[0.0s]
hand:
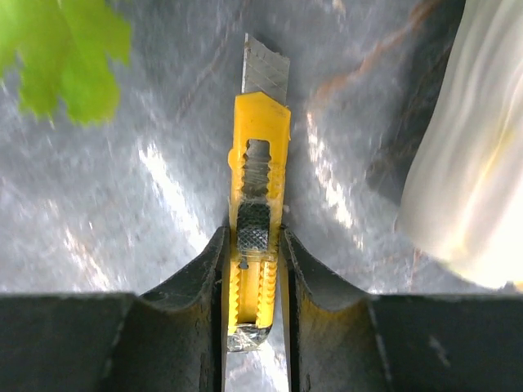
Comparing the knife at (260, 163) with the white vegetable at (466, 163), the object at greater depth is the knife.
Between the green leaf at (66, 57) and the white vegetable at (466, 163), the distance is 118 millimeters.
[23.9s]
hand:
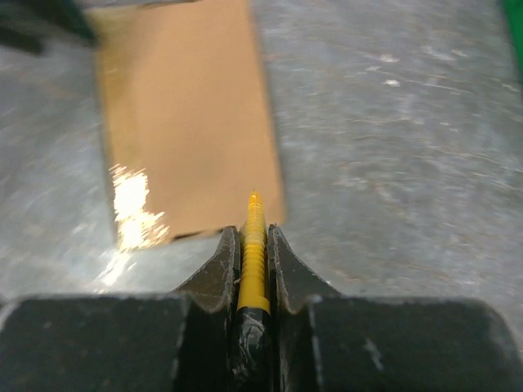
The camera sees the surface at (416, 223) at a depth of 298 millimeters.
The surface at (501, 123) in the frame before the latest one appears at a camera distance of 89 millimeters.
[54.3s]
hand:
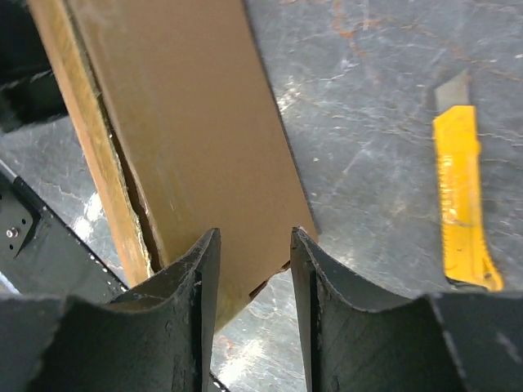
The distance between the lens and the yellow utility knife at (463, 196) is 199 millimeters.
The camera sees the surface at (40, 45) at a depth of 158 millimeters.
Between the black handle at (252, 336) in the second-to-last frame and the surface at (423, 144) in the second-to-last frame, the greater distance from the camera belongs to the surface at (423, 144) in the second-to-last frame.
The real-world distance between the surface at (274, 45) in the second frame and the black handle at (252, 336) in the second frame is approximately 285 millimeters.
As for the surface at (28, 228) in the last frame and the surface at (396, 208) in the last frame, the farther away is the surface at (28, 228) in the last frame.
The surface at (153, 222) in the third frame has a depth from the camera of 140 millimeters.
